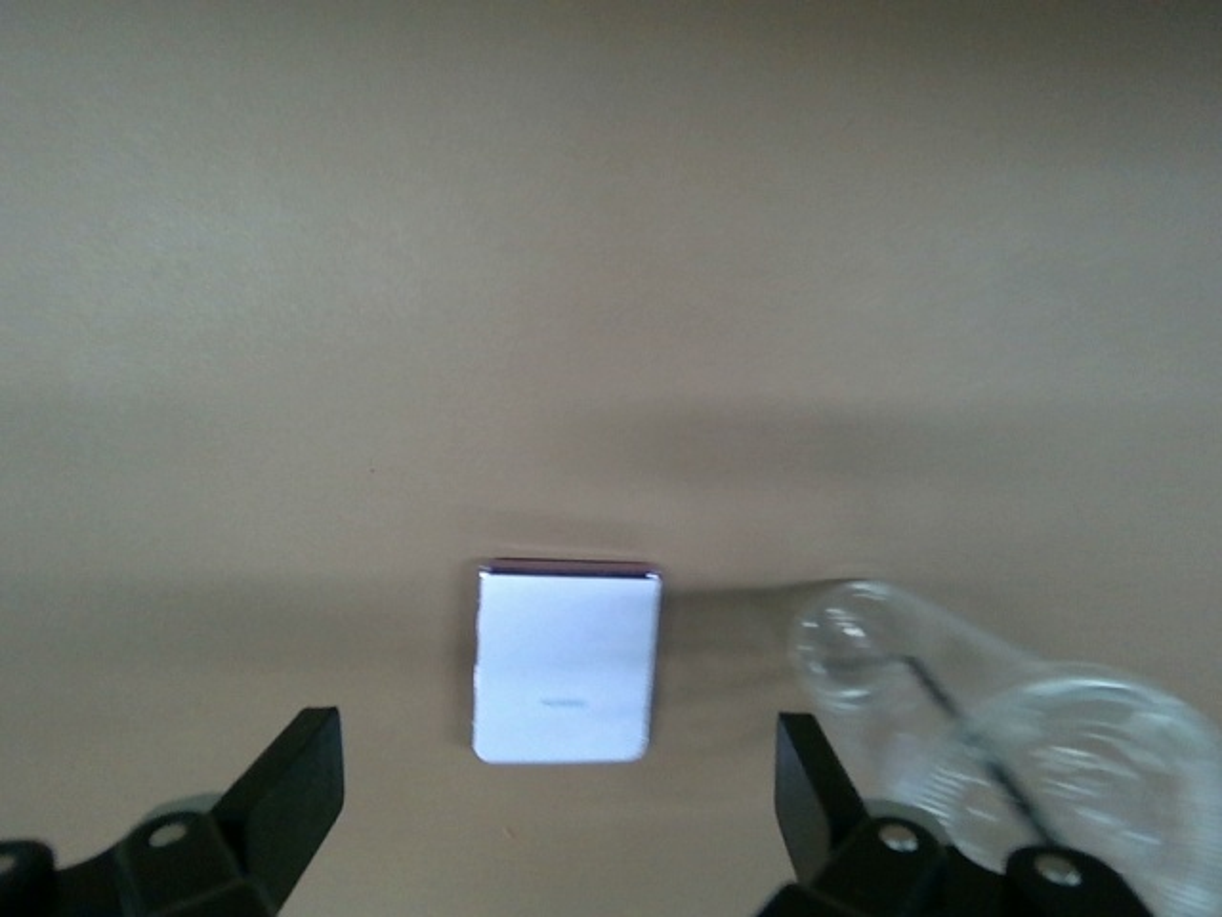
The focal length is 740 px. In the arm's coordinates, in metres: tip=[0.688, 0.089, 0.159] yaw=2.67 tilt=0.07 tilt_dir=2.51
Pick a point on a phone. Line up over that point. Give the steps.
Phone: at (568, 661)
Going straight down, the gripper lands at: (560, 553)
Gap right in the image ≈ 0.001 m
Gap up in the image ≈ -0.044 m
Image right, in the arm's axes = (cos(yaw), sin(yaw)) = (cos(2.67), sin(2.67)) = (-0.891, 0.454)
Image up, in the arm's axes = (-sin(yaw), cos(yaw)) = (-0.454, -0.891)
Move = gap right * image right + gap up * image up = 0.001 * (-0.891, 0.454) + (-0.044) * (-0.454, -0.891) = (0.019, 0.040) m
New position = tip + move = (0.688, 0.089) + (0.019, 0.040) = (0.707, 0.129) m
Length of the move = sqrt(0.019^2 + 0.040^2) = 0.044 m
Already lined up (within 0.02 m)? 0.044 >= 0.02, so no
